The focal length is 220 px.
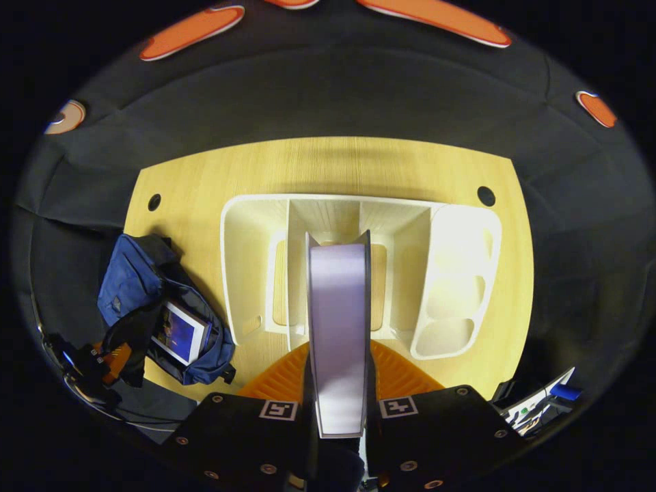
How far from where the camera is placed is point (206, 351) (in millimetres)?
382

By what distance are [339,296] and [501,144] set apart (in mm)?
545

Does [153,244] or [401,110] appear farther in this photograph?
[153,244]

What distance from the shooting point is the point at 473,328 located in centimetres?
23.8

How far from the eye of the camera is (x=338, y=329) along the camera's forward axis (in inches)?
4.62

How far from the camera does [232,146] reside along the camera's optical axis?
472 millimetres

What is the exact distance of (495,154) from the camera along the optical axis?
410 millimetres

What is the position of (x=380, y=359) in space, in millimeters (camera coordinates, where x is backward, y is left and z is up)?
(-110, -30, -75)

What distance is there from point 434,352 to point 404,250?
0.194 m

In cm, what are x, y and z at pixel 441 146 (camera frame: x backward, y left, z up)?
(-44.1, -27.7, 28.1)

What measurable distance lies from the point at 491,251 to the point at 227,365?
0.554 m

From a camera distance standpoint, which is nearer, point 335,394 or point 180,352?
point 335,394

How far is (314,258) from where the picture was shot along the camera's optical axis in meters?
0.120

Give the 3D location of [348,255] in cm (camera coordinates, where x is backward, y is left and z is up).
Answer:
(-12.1, -1.1, -0.6)

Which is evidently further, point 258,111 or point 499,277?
point 499,277

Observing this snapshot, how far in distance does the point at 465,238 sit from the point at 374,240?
7.54 inches

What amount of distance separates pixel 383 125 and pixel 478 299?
0.385m

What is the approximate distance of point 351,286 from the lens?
0.392ft

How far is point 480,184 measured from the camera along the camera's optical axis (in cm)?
41.9

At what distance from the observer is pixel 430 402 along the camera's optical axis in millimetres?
58

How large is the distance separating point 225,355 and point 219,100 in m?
0.547

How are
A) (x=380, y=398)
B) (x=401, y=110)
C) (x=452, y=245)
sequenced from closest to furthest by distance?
(x=380, y=398), (x=452, y=245), (x=401, y=110)

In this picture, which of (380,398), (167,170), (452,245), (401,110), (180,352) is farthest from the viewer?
(167,170)
